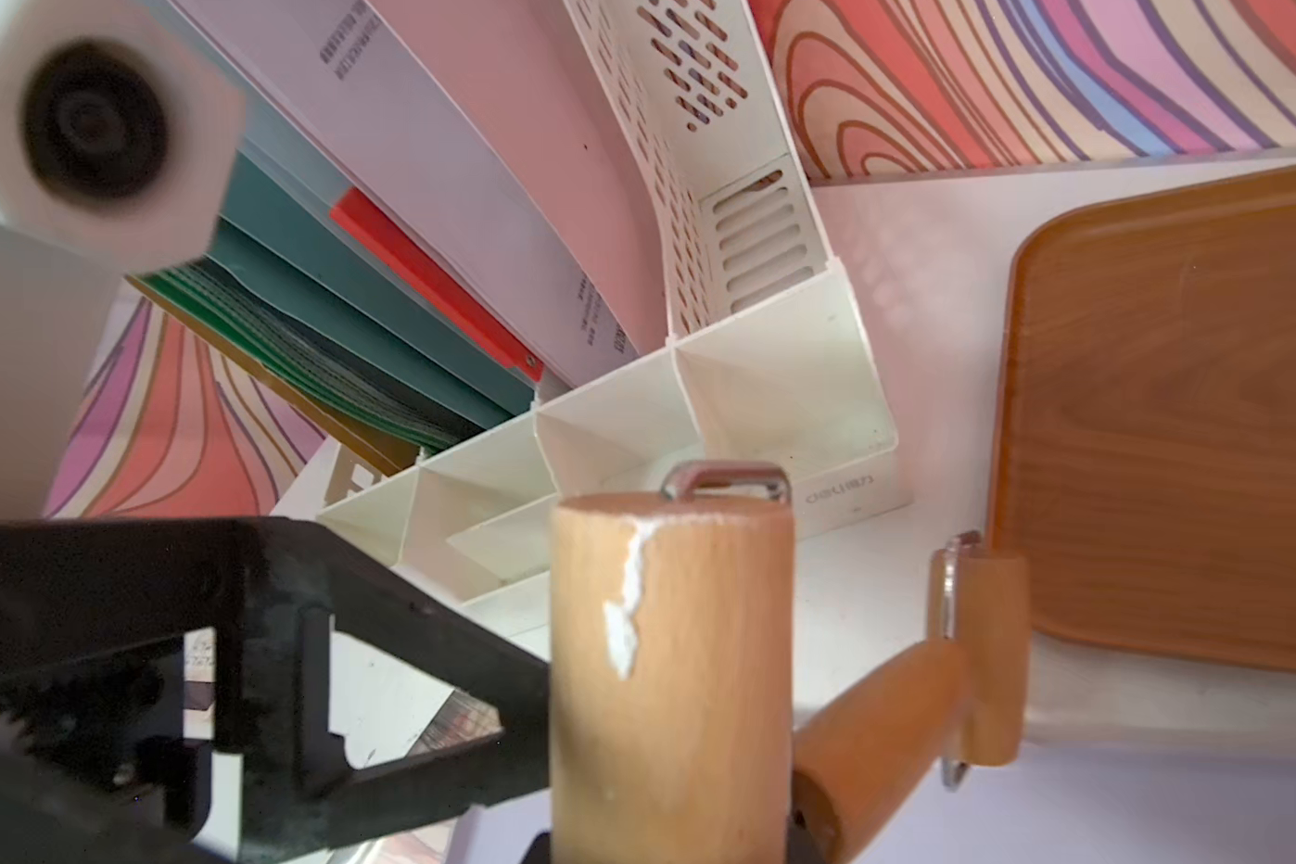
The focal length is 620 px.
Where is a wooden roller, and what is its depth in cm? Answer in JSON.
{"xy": [671, 574], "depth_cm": 7.3}
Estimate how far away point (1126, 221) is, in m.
0.324
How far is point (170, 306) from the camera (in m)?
0.281
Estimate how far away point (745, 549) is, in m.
0.074
